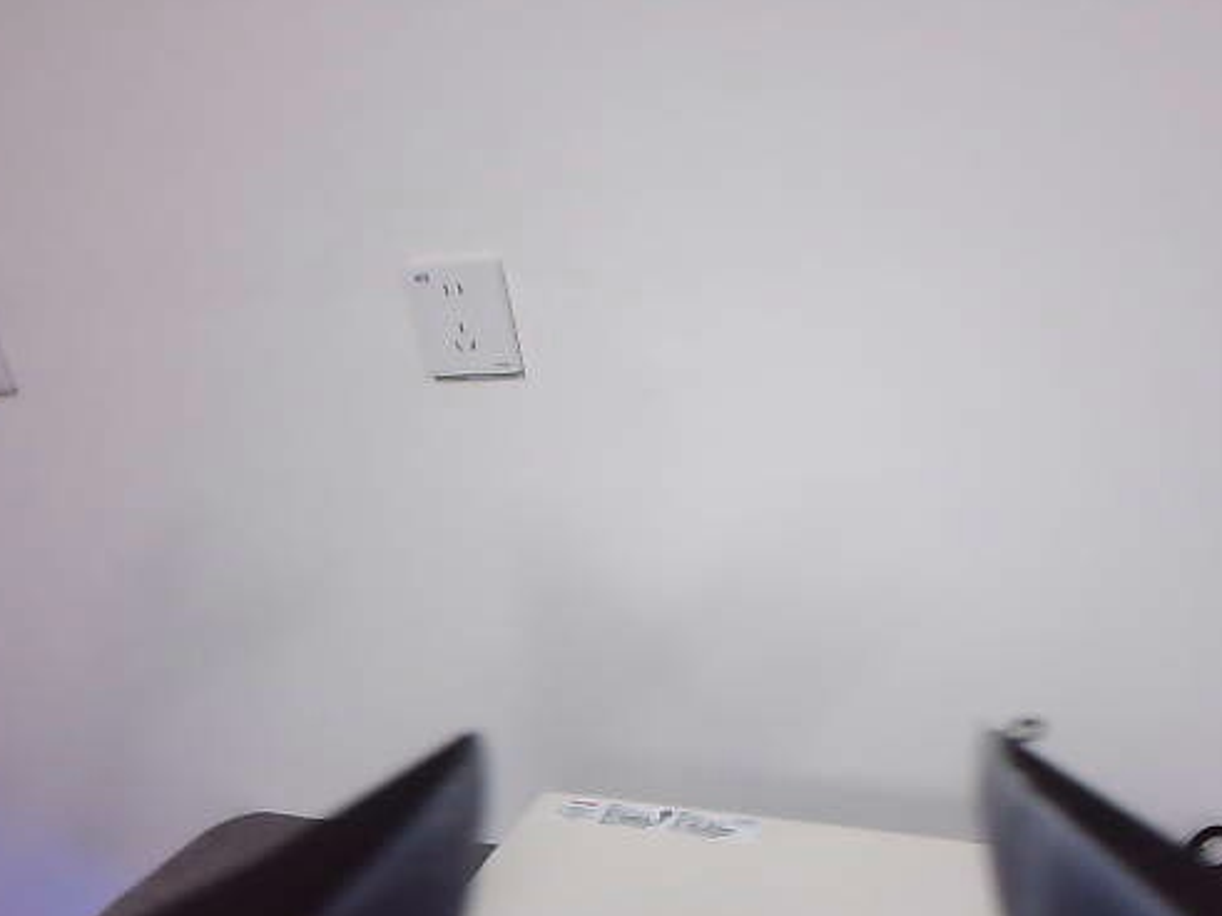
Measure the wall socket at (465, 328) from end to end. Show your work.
Real size ≈ 9.0 cm
Edge pixels: (452, 263), (475, 377)
Size in the image = √((475 - 452)² + (377 - 263)²) = 116 px
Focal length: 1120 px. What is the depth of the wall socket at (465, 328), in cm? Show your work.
Depth = focal length × real size / size in the image = 1120 × 9.0 / 116 = 86.9 cm
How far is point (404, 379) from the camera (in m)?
0.93
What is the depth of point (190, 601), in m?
1.11
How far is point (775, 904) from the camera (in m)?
0.66
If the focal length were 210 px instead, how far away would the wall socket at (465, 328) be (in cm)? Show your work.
Depth = focal length × real size / size in the image = 210 × 9.0 / 116 = 16.3 cm
